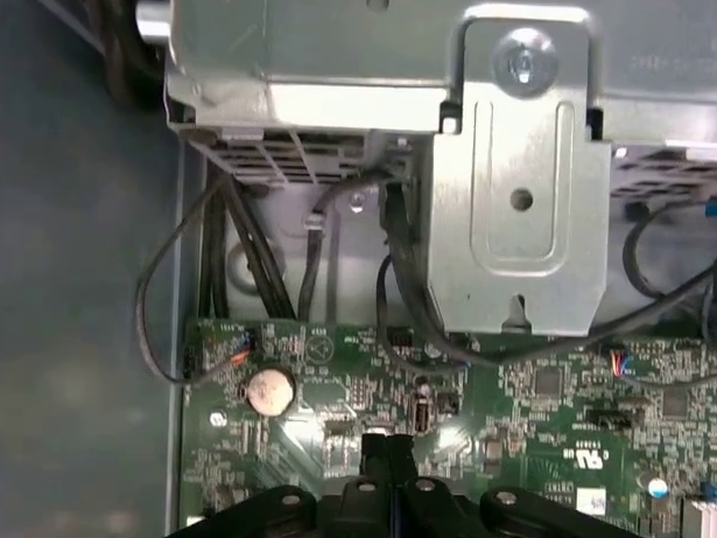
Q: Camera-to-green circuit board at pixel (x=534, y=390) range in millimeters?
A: ~205 mm
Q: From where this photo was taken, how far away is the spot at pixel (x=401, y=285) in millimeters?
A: ~137 mm
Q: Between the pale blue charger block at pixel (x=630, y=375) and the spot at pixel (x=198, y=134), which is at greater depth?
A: I'd need a view that shows the pale blue charger block, and this one doesn't.
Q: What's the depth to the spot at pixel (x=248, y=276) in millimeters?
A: ~219 mm
